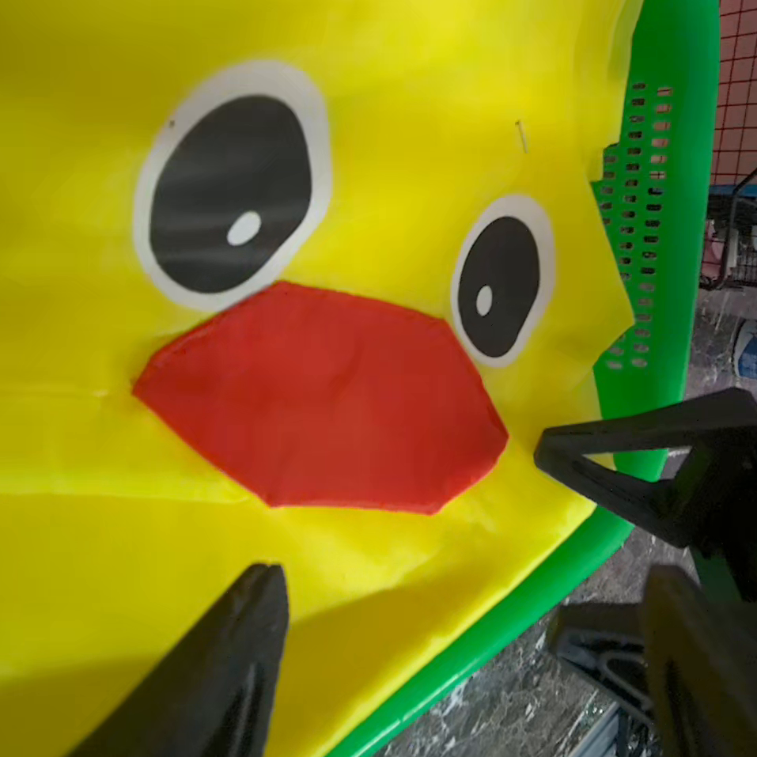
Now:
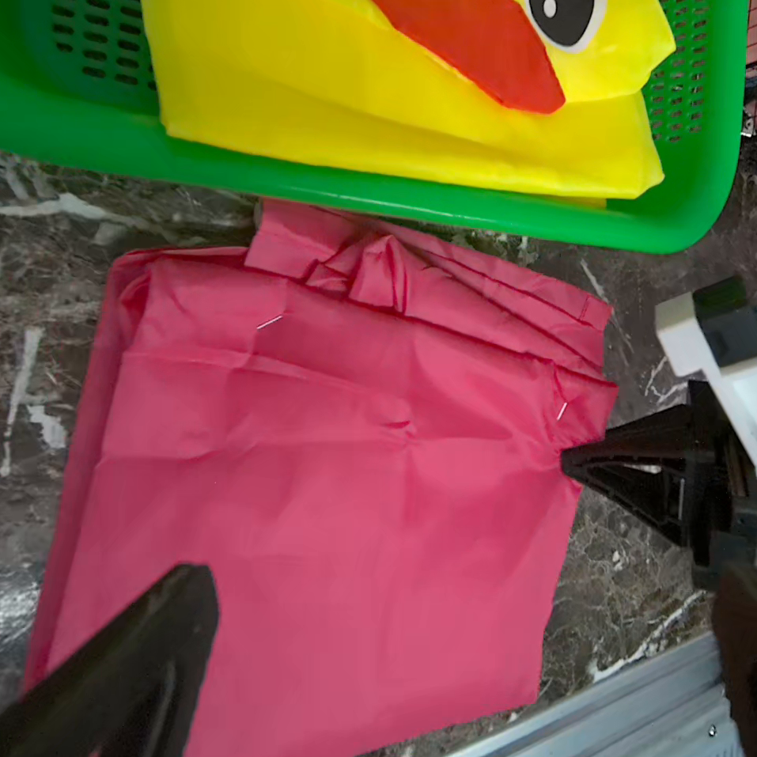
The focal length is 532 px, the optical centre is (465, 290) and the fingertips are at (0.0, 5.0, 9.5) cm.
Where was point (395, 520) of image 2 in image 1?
out of view
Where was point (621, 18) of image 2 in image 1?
[572, 291]
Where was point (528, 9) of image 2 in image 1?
[457, 318]
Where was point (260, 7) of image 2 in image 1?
[20, 564]
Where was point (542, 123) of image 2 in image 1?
[482, 494]
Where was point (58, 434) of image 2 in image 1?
out of view
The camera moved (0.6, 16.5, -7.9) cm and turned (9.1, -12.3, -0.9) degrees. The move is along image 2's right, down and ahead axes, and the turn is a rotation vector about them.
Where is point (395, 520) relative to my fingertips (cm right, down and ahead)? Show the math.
Match in image 1: out of view, so can't triangulate
Depth ≈ 28.4 cm
Right of the camera ≈ -3.8 cm
Down from the camera ≈ 11.5 cm
Offset = (right, down, depth) - fingertips = (-3.8, 11.5, 28.4) - (0.0, 5.0, 9.5) = (-3.8, 6.5, 18.9) cm
Between the fingers? no
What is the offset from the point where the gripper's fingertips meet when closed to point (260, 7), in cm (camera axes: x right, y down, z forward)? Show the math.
Match in image 1: (20, 564)
Lens distortion: small
Corrected for the turn = (20, 564) rotated by (-9.1, 12.3, 0.9) degrees = (153, 624)
Shift in y = 624 - 7 = 617 px
Pixels from centre = 624 - 290 = 334 px
Depth = (focal length × move down - pixels from centre × move ahead) / shift = (532 × 16.5 - 334 × (-7.9)) / 617 = (8778 - (-2638.6)) / 617 = 11416.6 / 617 = 18.5 cm
Right of the camera ≈ -7.1 cm
Down from the camera ≈ -9.2 cm
Offset = (right, down, depth) - fingertips = (-7.1, -9.2, 18.5) - (0.0, 5.0, 9.5) = (-7.1, -14.2, 9.0) cm
Between the fingers? no
